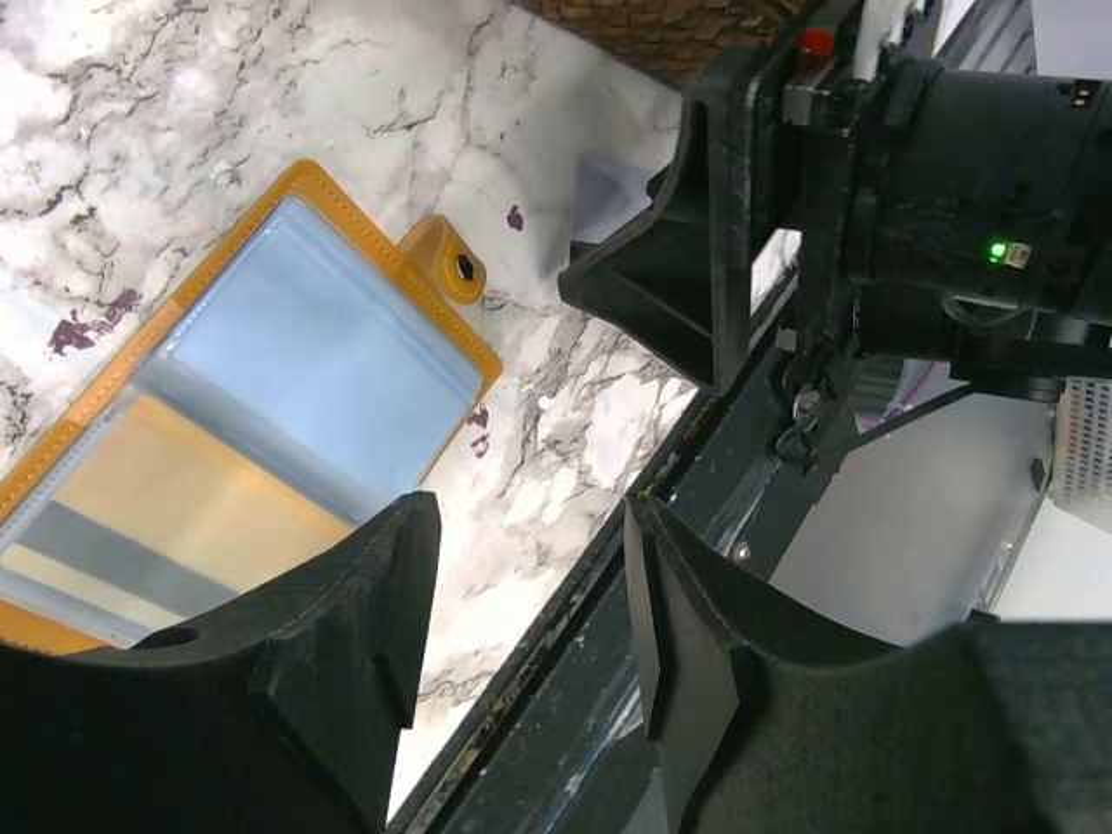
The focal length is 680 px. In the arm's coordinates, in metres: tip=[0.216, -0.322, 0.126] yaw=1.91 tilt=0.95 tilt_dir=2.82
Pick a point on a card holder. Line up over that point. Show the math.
Card holder: at (296, 390)
Spot straight below the gripper: (343, 442)
Gap right in the image ~ -0.015 m
Gap up in the image ~ 0.018 m
Image right, in the arm's axes = (cos(yaw), sin(yaw)) = (cos(1.91), sin(1.91)) = (-0.333, 0.943)
Image up, in the arm's axes = (-sin(yaw), cos(yaw)) = (-0.943, -0.333)
Move = gap right * image right + gap up * image up = -0.015 * (-0.333, 0.943) + 0.018 * (-0.943, -0.333) = (-0.012, -0.020) m
New position = tip + move = (0.216, -0.322) + (-0.012, -0.020) = (0.204, -0.342) m
Distance to move = sqrt((-0.012)**2 + (-0.020)**2) = 0.023 m
Already lined up (within 0.02 m)? 0.023 >= 0.02, so no
